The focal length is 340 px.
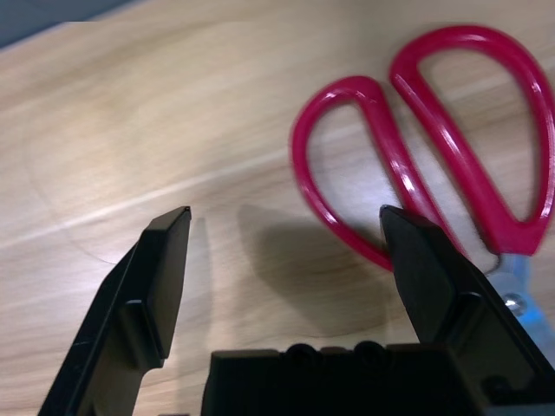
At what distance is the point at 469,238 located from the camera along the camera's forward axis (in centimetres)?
13.4

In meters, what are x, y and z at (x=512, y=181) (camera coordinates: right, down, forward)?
(0.091, -0.011, 0.131)

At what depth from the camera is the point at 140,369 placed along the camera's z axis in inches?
3.46

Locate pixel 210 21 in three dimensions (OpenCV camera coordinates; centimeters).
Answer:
(-2.9, -8.2, 14.7)

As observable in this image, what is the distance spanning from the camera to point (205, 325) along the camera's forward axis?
0.149m

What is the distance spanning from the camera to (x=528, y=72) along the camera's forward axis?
12.5 cm

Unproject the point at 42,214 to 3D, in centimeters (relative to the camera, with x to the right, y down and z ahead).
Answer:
(-11.0, 0.2, 16.0)

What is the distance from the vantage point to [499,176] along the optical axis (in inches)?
5.21

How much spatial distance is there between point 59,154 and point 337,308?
0.145 m

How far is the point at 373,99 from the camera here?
0.130 m

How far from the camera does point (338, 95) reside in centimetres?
13.5

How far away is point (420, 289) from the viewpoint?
0.316ft

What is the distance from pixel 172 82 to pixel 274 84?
1.82 inches

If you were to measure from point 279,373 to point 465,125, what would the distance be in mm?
122

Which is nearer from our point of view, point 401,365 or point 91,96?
point 401,365

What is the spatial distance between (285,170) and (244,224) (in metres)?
0.029

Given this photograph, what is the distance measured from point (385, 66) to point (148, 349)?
13.1 centimetres

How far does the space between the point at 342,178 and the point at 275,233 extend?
0.119 ft

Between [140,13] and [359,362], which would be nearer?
[359,362]

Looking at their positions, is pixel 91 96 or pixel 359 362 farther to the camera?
pixel 91 96

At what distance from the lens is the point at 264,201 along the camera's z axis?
0.145 meters
